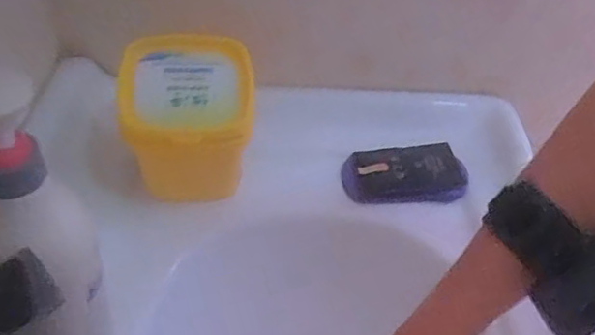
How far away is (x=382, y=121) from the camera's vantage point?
65.0 cm

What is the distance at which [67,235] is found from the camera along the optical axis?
13.79 inches

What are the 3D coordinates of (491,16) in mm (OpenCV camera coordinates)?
(199, -154, 599)

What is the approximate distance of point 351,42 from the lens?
24.53 inches

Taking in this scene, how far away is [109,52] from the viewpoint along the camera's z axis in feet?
2.02

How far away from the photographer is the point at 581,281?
1.026 ft

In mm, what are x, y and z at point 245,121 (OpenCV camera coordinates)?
(-44, -39, 499)

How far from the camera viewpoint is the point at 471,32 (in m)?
0.61

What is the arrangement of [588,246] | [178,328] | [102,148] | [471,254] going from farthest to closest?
[102,148], [178,328], [471,254], [588,246]

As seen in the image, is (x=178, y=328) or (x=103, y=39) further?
(x=103, y=39)

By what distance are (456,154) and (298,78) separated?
19.0 centimetres

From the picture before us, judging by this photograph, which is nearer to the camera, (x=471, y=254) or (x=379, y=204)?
(x=471, y=254)

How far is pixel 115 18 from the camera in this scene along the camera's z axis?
0.58 m

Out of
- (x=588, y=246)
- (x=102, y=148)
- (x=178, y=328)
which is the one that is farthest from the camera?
(x=102, y=148)

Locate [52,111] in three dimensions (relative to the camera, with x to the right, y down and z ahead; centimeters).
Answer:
(-23.4, -5.3, 56.3)

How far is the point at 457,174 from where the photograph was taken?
59.2cm

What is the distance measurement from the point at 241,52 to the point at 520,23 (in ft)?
0.96

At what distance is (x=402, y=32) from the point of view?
61.3cm

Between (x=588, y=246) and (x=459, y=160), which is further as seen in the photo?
(x=459, y=160)

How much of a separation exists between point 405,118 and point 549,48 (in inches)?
6.56

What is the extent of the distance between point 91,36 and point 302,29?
0.21 metres

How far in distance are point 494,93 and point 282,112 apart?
24.1cm

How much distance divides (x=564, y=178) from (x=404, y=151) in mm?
274
